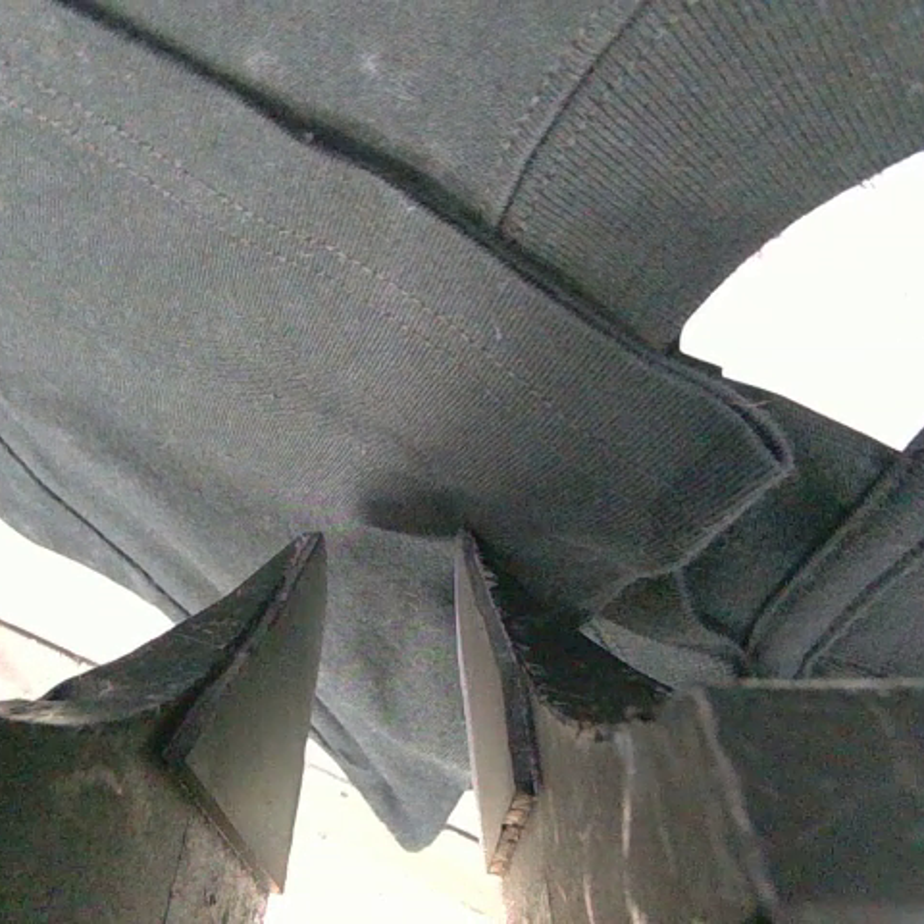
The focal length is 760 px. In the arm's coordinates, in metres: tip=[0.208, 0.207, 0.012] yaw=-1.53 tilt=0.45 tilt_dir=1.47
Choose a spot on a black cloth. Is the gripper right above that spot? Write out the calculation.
Black cloth: pixel (185, 274)
Where the gripper would land: (391, 552)
Offset right in the picture ≈ -0.039 m
Offset up in the picture ≈ 0.050 m
Picture right, in the arm's axes = (cos(yaw), sin(yaw)) = (cos(-1.53), sin(-1.53)) = (0.041, -0.999)
Picture up, in the arm's axes = (-sin(yaw), cos(yaw)) = (0.999, 0.041)
Move = offset right × picture right + offset up × picture up = -0.039 × (0.041, -0.999) + 0.050 × (0.999, 0.041) = (0.048, 0.041) m
Target = tip + move = (0.208, 0.207) + (0.048, 0.041) = (0.256, 0.248) m
Distance to move = √(0.048² + 0.041²) = 0.063 m
Lined up (within 0.02 m)? 0.063 ≥ 0.02, so no
